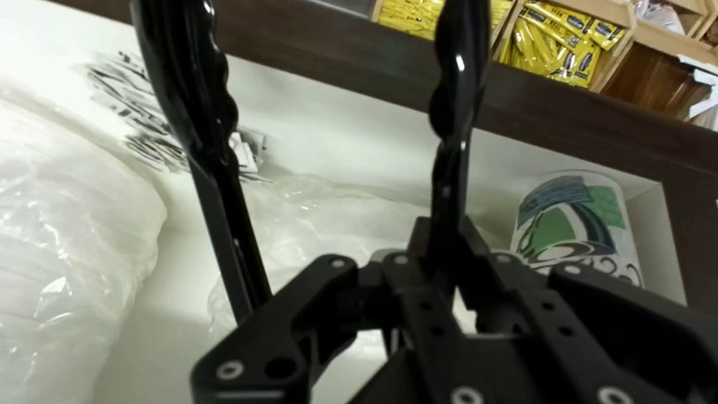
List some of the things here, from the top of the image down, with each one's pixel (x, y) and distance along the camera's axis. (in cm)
1. yellow packet: [550, 27]; 55.5 cm
2. yellow packet: [606, 35]; 54.6 cm
3. yellow packet: [521, 36]; 56.8 cm
4. yellow packet: [540, 41]; 56.7 cm
5. yellow packet: [588, 53]; 56.7 cm
6. yellow packet: [518, 60]; 58.4 cm
7. yellow packet: [565, 73]; 58.5 cm
8. wooden organizer box: [650, 74]; 57.9 cm
9. patterned paper cup: [571, 216]; 22.7 cm
10. clear plastic bag: [297, 220]; 28.4 cm
11. clear plastic bag: [79, 228]; 26.5 cm

